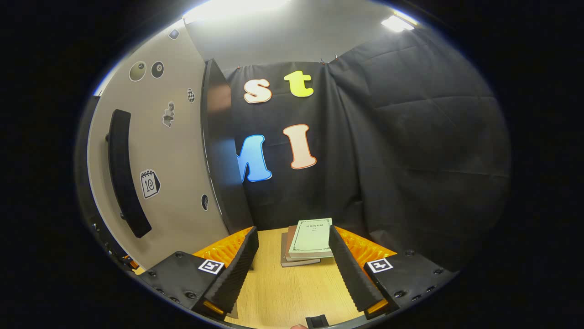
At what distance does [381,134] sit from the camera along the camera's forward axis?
25.02 inches

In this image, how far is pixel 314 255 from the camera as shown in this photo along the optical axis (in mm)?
424

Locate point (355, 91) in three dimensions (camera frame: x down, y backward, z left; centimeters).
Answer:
(-50.3, -68.2, -36.0)

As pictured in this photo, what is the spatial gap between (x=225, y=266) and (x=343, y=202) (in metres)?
0.869

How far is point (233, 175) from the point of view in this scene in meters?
0.548

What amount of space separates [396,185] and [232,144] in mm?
819

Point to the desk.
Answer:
(283, 293)

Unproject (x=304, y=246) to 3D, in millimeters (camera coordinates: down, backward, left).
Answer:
(324, -464, -41)

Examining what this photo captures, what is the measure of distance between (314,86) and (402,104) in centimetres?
61.0

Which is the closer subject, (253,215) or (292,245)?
(292,245)

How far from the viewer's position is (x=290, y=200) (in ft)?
2.853

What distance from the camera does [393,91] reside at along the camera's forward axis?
494 mm

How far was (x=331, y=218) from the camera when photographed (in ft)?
2.894

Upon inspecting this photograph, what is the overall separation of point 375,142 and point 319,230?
0.555 m

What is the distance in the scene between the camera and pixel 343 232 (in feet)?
0.386

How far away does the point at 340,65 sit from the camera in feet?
2.420

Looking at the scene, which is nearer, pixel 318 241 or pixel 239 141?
pixel 318 241

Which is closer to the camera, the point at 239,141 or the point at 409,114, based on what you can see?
the point at 409,114
